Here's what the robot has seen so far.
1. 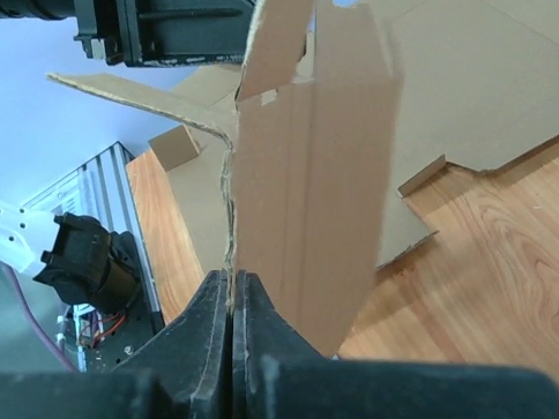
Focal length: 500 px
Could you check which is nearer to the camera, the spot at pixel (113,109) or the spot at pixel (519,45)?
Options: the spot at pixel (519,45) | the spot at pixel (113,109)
the spot at pixel (519,45)
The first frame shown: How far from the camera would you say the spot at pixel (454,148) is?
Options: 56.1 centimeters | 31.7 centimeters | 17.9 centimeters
56.1 centimeters
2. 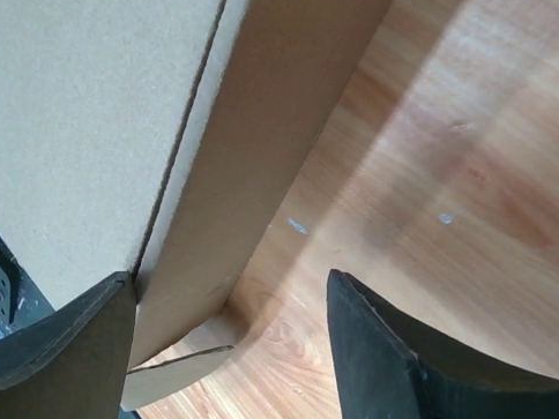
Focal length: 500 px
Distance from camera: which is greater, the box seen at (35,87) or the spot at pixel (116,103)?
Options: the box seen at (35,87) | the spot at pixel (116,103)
the box seen at (35,87)
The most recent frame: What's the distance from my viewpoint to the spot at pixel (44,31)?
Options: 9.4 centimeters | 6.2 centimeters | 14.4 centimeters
14.4 centimeters
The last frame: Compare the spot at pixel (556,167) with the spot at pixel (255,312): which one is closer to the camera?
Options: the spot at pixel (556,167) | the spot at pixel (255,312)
the spot at pixel (556,167)
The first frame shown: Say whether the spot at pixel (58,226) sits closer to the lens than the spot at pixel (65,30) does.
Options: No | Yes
Yes
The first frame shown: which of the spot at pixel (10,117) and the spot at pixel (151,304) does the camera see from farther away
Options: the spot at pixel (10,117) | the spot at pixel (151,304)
the spot at pixel (10,117)
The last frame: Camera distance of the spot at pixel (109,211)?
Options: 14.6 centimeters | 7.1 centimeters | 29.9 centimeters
14.6 centimeters
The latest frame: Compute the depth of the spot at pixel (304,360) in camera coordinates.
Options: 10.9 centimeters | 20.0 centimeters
20.0 centimeters
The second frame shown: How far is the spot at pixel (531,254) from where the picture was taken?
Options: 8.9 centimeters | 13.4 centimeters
13.4 centimeters
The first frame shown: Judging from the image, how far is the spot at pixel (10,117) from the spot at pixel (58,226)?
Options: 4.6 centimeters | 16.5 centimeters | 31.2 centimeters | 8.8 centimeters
31.2 centimeters
